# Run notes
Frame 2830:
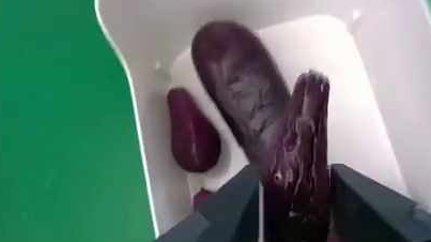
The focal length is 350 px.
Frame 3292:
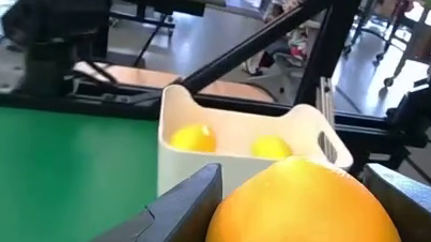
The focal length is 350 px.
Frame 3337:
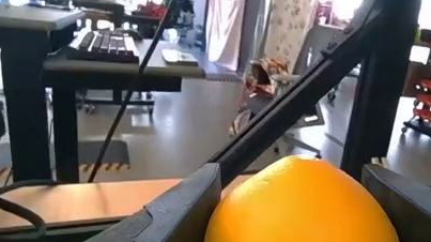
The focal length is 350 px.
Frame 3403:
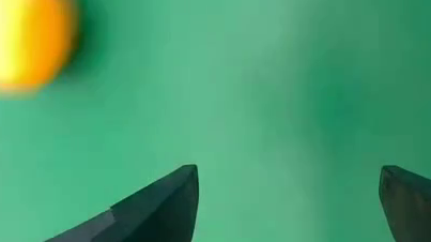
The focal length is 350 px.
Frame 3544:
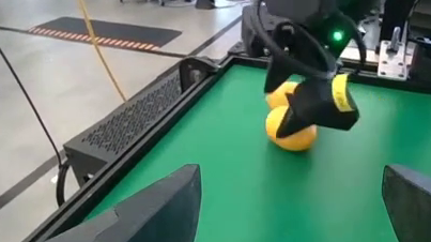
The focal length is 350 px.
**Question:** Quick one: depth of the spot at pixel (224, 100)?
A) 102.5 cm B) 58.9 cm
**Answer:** B) 58.9 cm

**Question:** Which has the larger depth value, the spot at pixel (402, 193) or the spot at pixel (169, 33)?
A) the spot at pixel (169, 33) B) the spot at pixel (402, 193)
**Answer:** A) the spot at pixel (169, 33)

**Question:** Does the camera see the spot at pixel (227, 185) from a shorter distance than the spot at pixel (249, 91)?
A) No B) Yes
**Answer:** B) Yes

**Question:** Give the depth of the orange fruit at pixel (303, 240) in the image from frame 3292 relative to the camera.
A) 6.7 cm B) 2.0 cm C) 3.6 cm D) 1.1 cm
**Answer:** A) 6.7 cm

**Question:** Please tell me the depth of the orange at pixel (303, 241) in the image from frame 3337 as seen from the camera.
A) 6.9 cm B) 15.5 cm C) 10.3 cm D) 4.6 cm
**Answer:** A) 6.9 cm

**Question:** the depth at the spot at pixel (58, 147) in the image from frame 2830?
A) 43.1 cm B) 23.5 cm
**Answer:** B) 23.5 cm

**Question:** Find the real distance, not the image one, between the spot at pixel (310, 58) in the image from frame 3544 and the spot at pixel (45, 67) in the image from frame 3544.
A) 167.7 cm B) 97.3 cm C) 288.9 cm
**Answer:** C) 288.9 cm

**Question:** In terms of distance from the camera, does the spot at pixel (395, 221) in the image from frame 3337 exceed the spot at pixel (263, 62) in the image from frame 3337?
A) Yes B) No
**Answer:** B) No

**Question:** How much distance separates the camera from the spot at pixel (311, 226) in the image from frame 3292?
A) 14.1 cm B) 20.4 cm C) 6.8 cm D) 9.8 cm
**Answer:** C) 6.8 cm

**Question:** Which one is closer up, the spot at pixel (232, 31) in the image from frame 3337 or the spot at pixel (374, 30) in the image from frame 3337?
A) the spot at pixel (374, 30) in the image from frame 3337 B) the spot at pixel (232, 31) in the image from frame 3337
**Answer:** A) the spot at pixel (374, 30) in the image from frame 3337

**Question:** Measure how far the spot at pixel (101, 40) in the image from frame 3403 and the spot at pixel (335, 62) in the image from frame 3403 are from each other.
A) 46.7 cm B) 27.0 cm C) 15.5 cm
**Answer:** C) 15.5 cm

